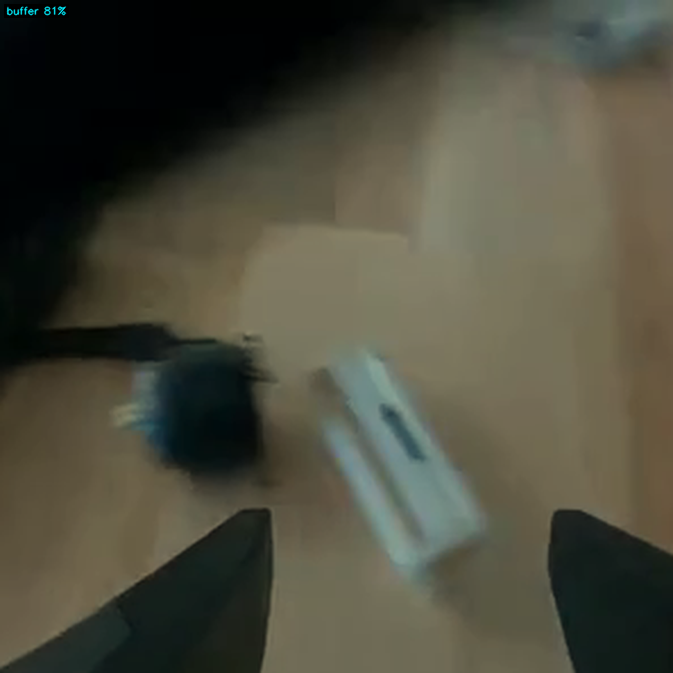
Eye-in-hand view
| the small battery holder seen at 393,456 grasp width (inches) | 1.0 |
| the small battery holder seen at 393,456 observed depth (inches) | 6.9 |
